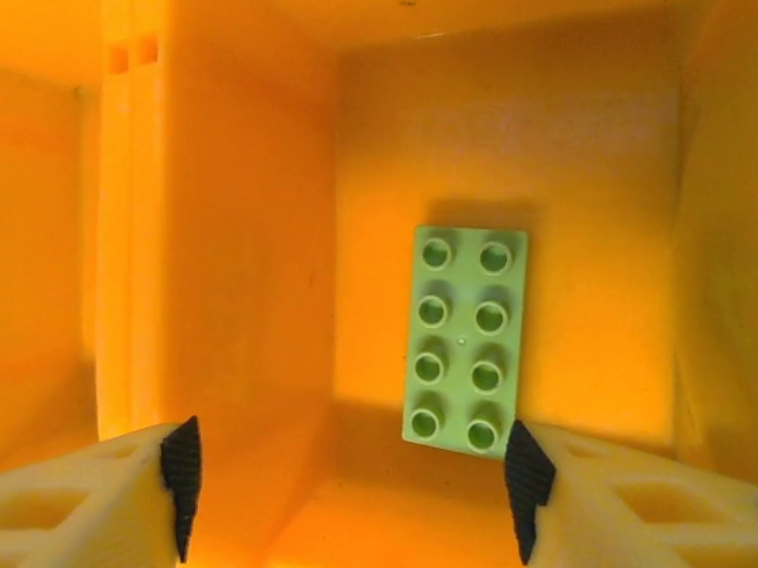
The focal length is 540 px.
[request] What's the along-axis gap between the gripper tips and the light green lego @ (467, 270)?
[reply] 2.4 in
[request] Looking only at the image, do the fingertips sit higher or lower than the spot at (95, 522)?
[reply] higher
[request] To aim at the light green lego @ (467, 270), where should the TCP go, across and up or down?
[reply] right 1.3 in / up 0.1 in
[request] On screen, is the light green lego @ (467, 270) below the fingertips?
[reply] no
